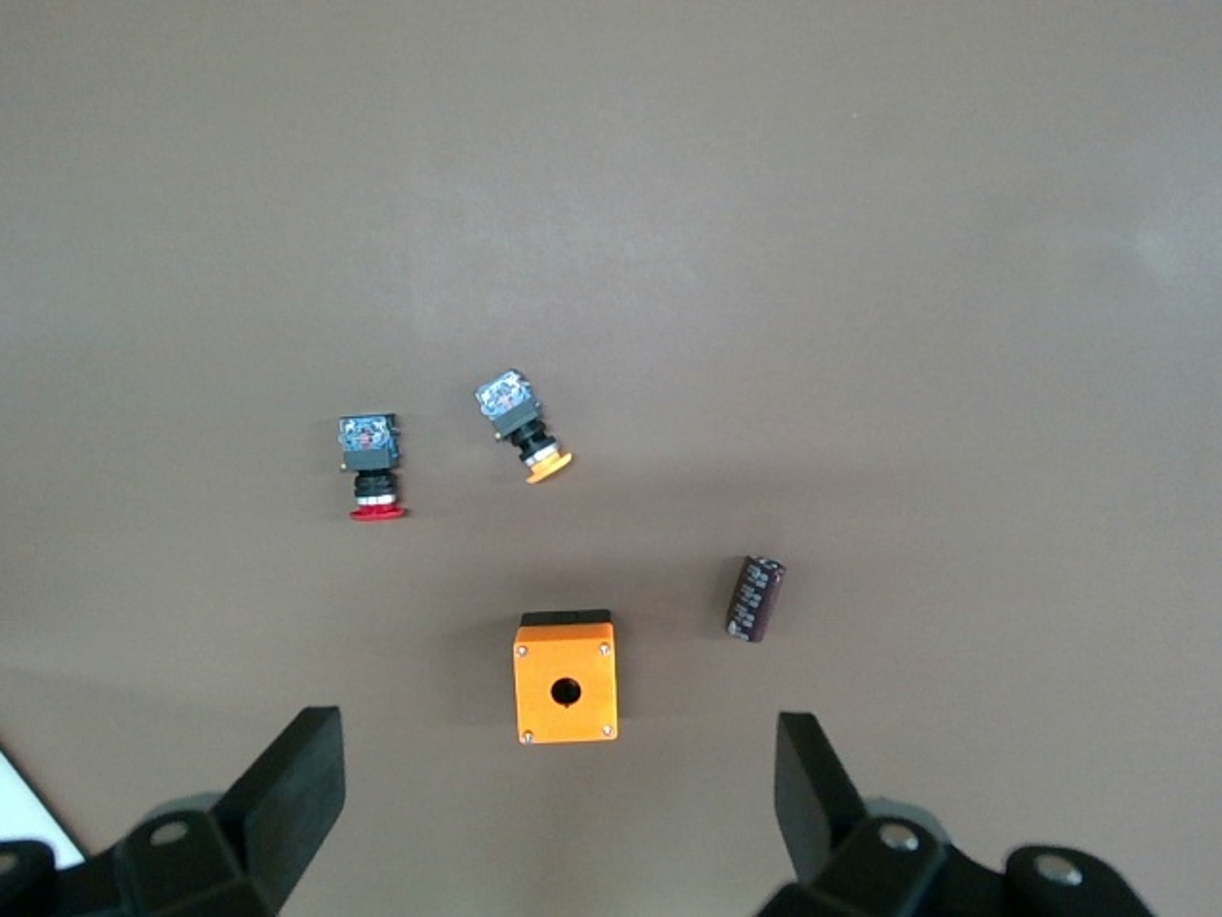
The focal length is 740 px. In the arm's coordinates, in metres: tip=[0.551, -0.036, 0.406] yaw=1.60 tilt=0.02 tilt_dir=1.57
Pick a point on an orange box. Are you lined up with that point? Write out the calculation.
Orange box: at (562, 648)
Going straight down, the gripper lands at: (584, 478)
Error right in the picture ≈ -0.018 m
Error up in the picture ≈ -0.115 m
Picture right, in the arm's axes = (cos(yaw), sin(yaw)) = (cos(1.60), sin(1.60)) = (-0.029, 1.000)
Picture up, in the arm's axes = (-sin(yaw), cos(yaw)) = (-1.000, -0.029)
Move = error right * picture right + error up * picture up = -0.018 * (-0.029, 1.000) + (-0.115) * (-1.000, -0.029) = (0.116, -0.015) m
New position = tip + move = (0.551, -0.036) + (0.116, -0.015) = (0.667, -0.051) m
Length of the move = sqrt(0.116^2 + (-0.015)^2) = 0.117 m
Lined up (within 0.02 m)? 0.117 >= 0.02, so no
